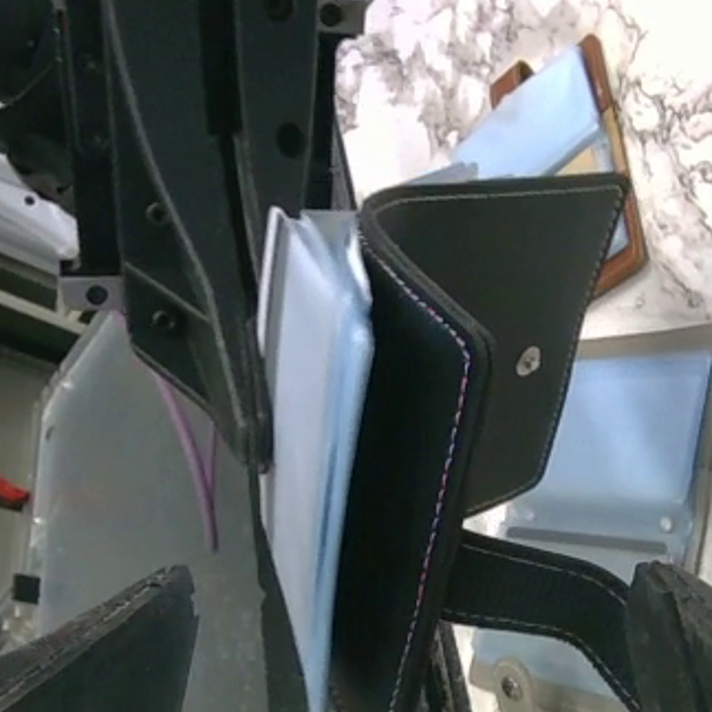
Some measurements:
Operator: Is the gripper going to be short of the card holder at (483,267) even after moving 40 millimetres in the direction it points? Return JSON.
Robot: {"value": true}
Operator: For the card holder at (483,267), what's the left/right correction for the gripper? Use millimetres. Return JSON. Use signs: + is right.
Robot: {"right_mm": 14}
